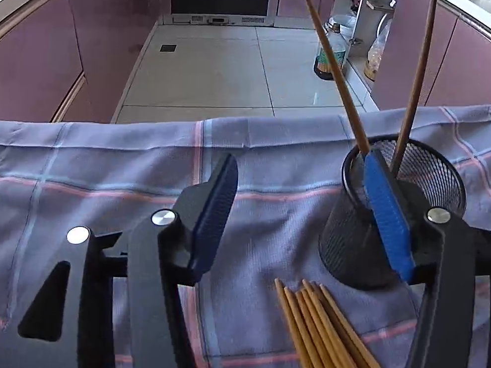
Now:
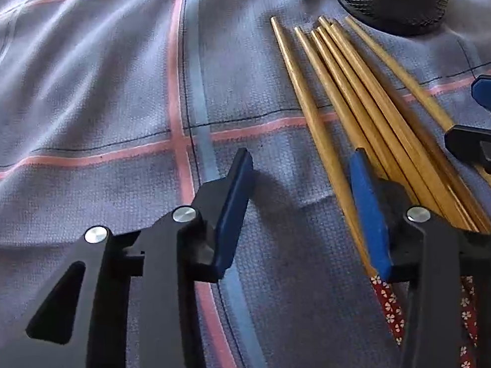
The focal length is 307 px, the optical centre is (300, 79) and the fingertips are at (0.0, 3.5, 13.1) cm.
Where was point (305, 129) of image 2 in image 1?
[290, 363]
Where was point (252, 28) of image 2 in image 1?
[252, 284]
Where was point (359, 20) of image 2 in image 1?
[334, 278]
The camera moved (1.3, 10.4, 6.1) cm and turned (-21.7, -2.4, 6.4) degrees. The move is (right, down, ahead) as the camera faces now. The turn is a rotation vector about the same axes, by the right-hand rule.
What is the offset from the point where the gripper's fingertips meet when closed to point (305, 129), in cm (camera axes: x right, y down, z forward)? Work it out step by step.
In image 1: (290, 363)
Lens distortion: too large to triangulate
Depth by eye ~ 13.6 cm
Right of the camera = (x - centre x) * depth / focal length = (305 - 300) * 13.6 / 307 = 0.2 cm
Down from the camera = (y - centre y) * depth / focal length = (129 - 79) * 13.6 / 307 = 2.2 cm
Offset = (right, down, depth) - fingertips = (0.2, 2.2, 13.6) - (0.0, 3.5, 13.1) = (0.2, -1.3, 0.5) cm
Would closing now pinch that exact spot? maybe
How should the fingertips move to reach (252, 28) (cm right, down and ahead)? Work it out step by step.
In image 1: (252, 284)
Lens distortion: too large to triangulate
Depth by eye ~ 17.2 cm
Right of the camera = (x - centre x) * depth / focal length = (252 - 300) * 17.2 / 307 = -2.7 cm
Down from the camera = (y - centre y) * depth / focal length = (28 - 79) * 17.2 / 307 = -2.9 cm
Offset = (right, down, depth) - fingertips = (-2.7, -2.9, 17.2) - (0.0, 3.5, 13.1) = (-2.7, -6.4, 4.1) cm
Would closing now pinch that exact spot? no
